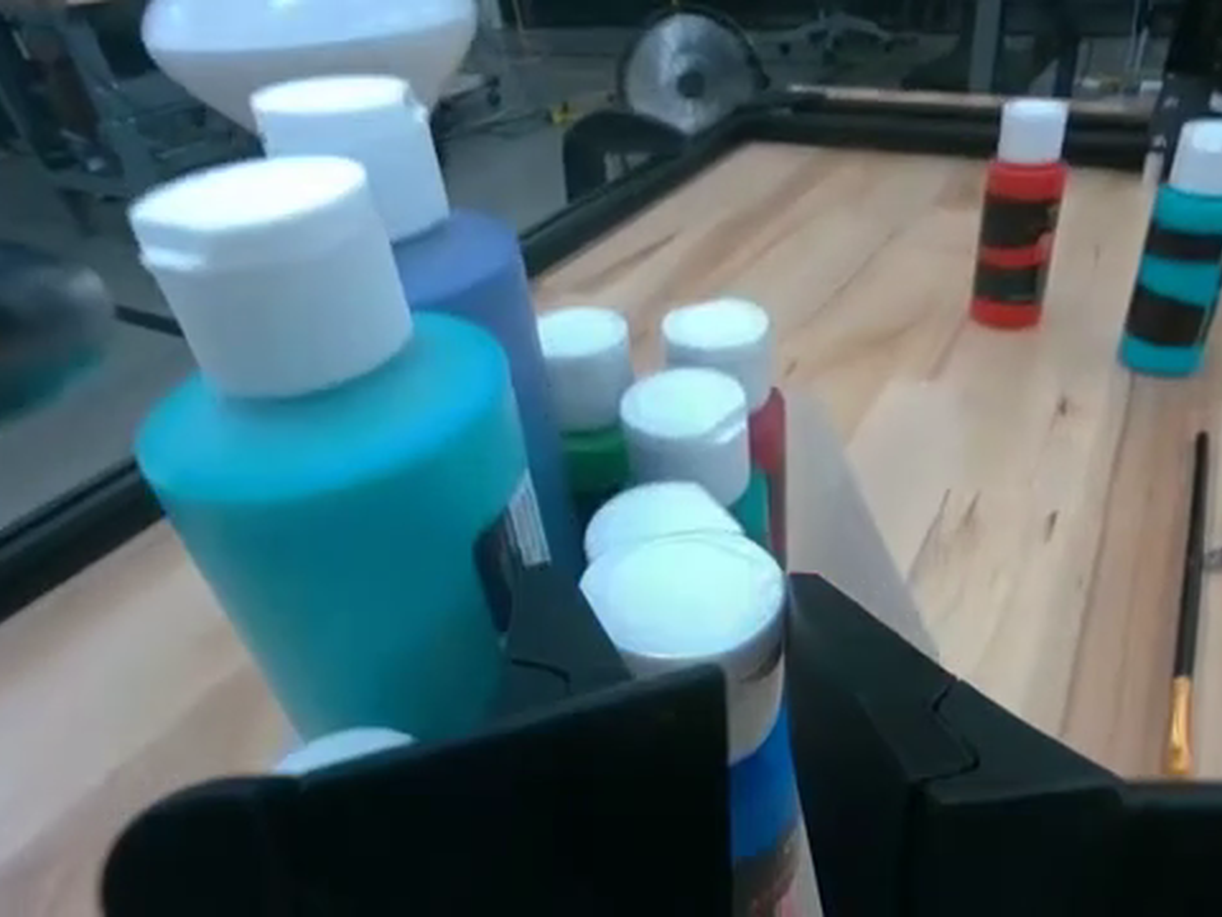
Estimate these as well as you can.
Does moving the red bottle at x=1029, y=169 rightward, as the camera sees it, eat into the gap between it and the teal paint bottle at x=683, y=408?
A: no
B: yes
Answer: A
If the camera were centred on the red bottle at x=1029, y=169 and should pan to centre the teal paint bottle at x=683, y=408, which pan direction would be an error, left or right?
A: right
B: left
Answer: A
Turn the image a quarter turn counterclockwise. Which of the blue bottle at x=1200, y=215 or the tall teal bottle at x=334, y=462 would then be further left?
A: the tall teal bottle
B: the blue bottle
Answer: B
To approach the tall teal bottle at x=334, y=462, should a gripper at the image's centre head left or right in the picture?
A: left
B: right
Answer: A
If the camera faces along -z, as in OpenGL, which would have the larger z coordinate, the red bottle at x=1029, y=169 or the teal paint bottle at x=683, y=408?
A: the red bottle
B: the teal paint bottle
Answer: B
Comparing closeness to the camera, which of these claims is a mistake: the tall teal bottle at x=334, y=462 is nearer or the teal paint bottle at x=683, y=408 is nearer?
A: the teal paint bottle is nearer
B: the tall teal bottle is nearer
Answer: A
